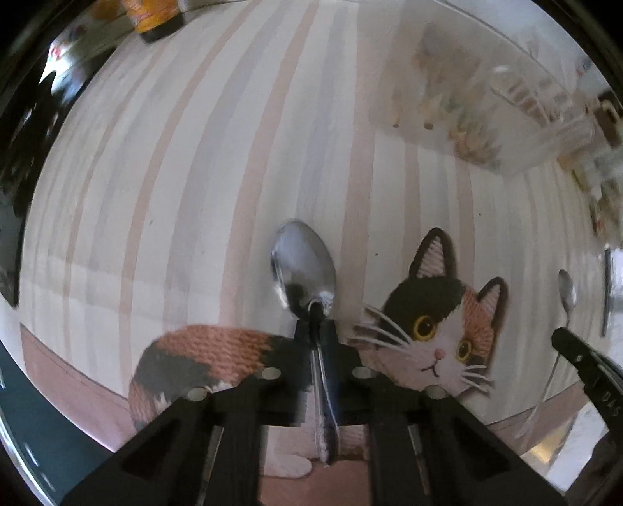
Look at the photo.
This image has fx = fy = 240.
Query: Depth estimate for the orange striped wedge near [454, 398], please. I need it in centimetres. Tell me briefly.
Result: I'd need a view that shows the orange striped wedge, and this one doesn't.
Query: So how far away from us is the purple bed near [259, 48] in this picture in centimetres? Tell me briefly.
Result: I don't see a purple bed.
